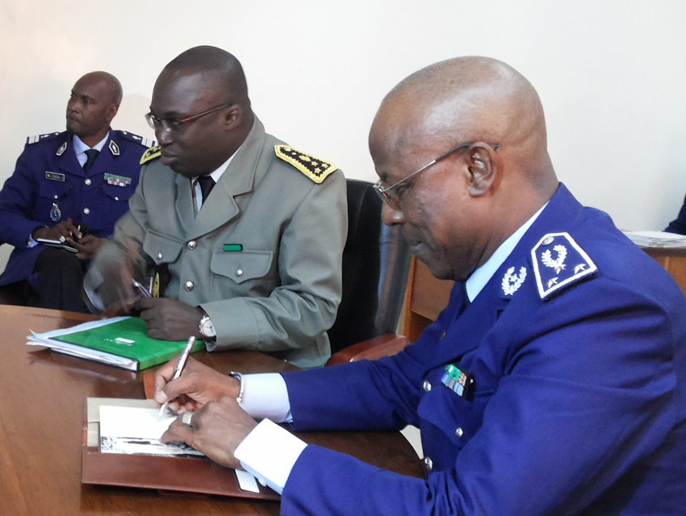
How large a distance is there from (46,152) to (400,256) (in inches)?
81.9

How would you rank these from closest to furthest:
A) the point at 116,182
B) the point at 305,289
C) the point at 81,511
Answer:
the point at 81,511 < the point at 305,289 < the point at 116,182

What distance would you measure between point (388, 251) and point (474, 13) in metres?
2.51

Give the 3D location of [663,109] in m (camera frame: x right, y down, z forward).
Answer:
(1.99, -0.92, 4.40)

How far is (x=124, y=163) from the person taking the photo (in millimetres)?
3414

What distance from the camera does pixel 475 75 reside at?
3.55 ft

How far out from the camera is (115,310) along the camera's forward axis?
1.95 m

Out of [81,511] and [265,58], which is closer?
[81,511]

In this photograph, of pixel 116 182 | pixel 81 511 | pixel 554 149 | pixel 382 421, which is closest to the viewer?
pixel 81 511

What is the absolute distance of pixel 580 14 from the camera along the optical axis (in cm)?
414

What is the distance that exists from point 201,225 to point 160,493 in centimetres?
104

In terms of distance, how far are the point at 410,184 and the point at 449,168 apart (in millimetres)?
72

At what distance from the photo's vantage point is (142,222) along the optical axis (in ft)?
7.05

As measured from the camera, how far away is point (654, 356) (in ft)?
2.91

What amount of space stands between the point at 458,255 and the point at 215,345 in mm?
712

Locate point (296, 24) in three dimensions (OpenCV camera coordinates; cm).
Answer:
(-24, -123, 374)

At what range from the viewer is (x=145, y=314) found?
1674 mm

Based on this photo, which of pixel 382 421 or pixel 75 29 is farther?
pixel 75 29

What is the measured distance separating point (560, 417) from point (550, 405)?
2cm

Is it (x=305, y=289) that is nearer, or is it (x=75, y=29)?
(x=305, y=289)

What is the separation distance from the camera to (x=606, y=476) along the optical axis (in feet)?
2.91

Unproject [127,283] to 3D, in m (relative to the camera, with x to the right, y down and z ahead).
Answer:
(-0.61, 0.07, 2.01)

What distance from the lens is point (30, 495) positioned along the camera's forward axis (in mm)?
938
